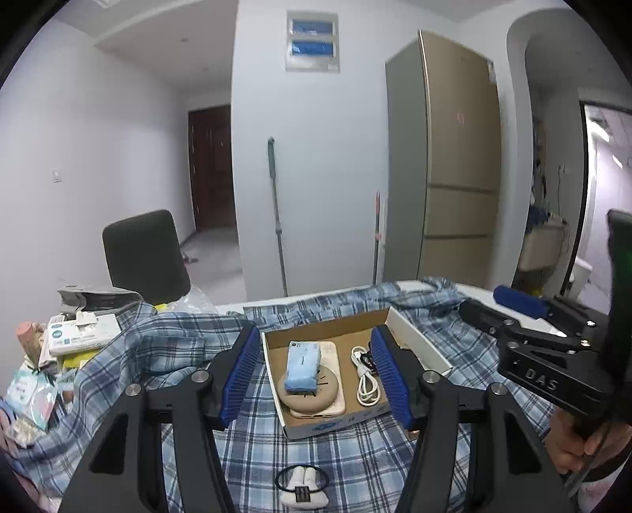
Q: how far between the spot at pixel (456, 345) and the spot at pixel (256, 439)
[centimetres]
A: A string stretched from the spot at pixel (456, 345) to the spot at pixel (256, 439) would measure 37.3 cm.
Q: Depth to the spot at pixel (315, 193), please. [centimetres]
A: Seen from the camera, the spot at pixel (315, 193) lies at a depth of 141.3 cm.
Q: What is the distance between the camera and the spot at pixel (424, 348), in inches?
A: From where the picture was taken, the spot at pixel (424, 348) is about 13.7 in away.
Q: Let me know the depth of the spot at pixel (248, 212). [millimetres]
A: The camera sees the spot at pixel (248, 212) at a depth of 1395 mm.
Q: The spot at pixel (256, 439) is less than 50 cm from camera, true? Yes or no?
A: Yes
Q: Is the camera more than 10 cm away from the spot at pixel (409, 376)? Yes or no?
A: No
